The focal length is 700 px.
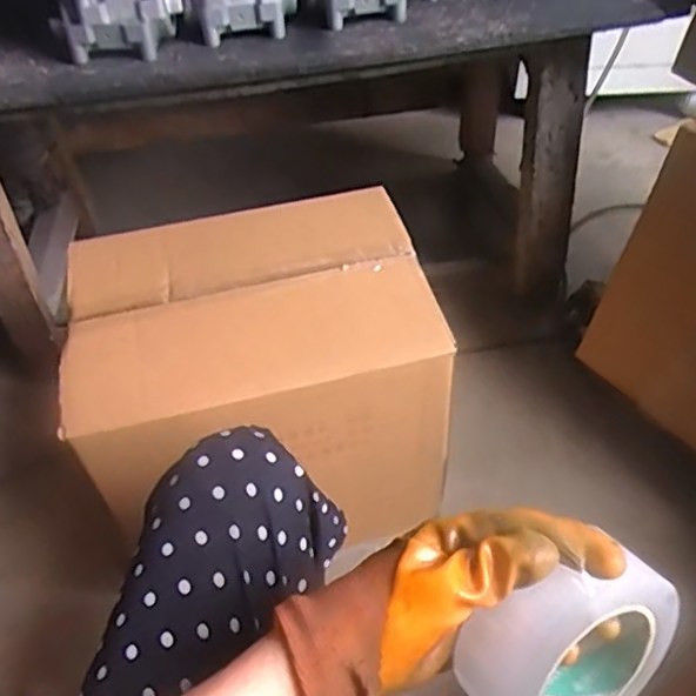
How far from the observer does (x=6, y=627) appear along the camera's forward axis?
33.41 inches

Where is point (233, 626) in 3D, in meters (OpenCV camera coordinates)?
(-0.070, 0.171, 0.432)

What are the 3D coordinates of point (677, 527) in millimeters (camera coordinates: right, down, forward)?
(424, 230, 903)

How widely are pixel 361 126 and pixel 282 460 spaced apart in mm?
999

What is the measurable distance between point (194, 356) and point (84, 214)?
709 millimetres

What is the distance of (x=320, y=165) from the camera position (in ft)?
4.534

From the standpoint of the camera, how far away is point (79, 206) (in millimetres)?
1246

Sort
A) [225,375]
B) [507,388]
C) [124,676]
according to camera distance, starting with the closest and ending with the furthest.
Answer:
1. [124,676]
2. [225,375]
3. [507,388]

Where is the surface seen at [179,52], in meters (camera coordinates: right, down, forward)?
(-0.209, -0.367, 0.871)

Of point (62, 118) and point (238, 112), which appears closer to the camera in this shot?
point (62, 118)

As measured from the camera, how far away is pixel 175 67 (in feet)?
2.805

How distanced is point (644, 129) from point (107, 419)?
1450 millimetres

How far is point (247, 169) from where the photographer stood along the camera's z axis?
1.347 m

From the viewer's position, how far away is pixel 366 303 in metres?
0.698

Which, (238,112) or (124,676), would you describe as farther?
(238,112)

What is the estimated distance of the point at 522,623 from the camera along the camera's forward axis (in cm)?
34.6

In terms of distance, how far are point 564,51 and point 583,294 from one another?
0.391m

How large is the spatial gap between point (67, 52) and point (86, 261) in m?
0.309

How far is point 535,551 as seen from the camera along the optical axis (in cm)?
33.9

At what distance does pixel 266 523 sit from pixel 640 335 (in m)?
0.645

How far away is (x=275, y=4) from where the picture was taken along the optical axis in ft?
2.866

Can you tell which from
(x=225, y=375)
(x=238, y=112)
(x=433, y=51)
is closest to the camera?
(x=225, y=375)

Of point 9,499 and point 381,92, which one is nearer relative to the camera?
point 9,499
